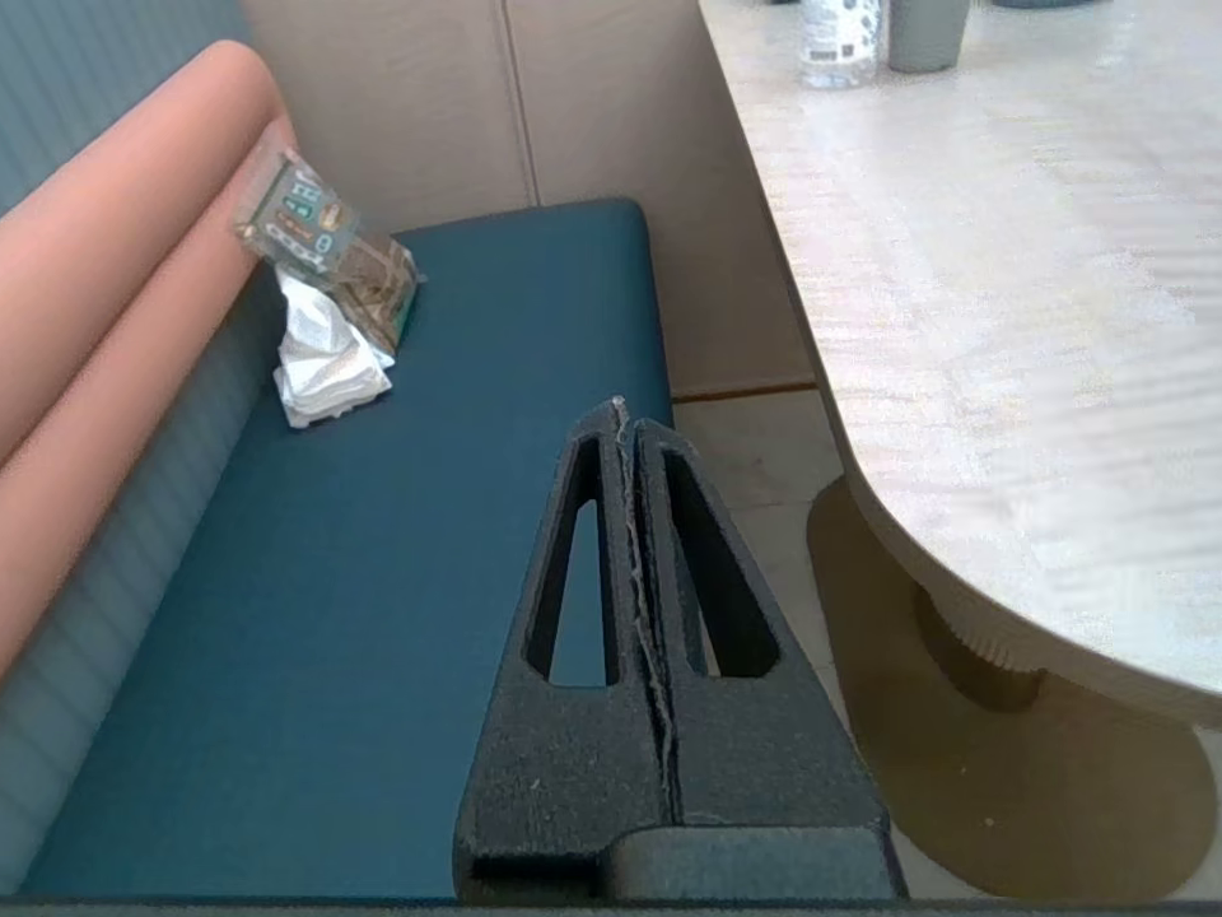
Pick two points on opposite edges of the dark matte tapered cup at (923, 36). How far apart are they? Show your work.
Real size ≈ 6.2 cm
Edges: (889, 36), (962, 36)
Apparent size = 962 - 889 = 73 px
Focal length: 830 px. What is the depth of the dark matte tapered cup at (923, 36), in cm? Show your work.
Depth = focal length · real size / apparent size = 830 · 6.2 / 73 = 70.5 cm
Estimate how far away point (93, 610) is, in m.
0.72
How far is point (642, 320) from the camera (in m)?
1.06
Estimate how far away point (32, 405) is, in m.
0.62
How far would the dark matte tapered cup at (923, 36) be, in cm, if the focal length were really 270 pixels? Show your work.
Depth = focal length · real size / apparent size = 270 · 6.2 / 73 = 22.9 cm
